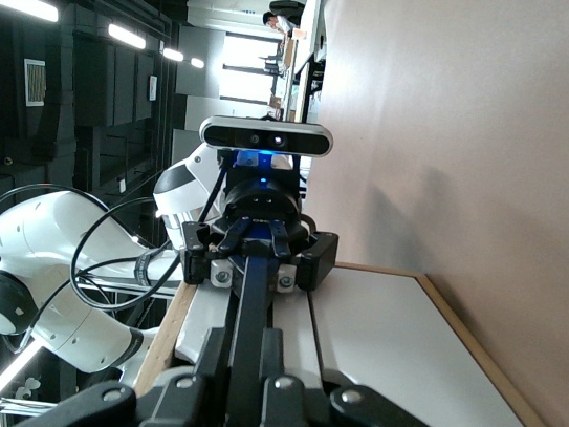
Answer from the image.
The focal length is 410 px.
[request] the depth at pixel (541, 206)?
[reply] Pixel (541, 206) sits about 0.237 m away.
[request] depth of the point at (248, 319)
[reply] Close to 0.183 m.
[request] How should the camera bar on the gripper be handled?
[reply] Hold it by its casing and keep fingers off the dark front so the lenses stay clean.
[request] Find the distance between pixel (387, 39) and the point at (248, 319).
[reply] It comes to 0.558 m.
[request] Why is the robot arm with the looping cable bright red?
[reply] It isn't red; it's white with dark parts.
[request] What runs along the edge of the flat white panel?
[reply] A strip of light brown wood runs along the edge of the white panel.
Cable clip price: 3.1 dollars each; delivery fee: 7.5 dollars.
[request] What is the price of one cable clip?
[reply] One cable clip costs 3.1 dollars.
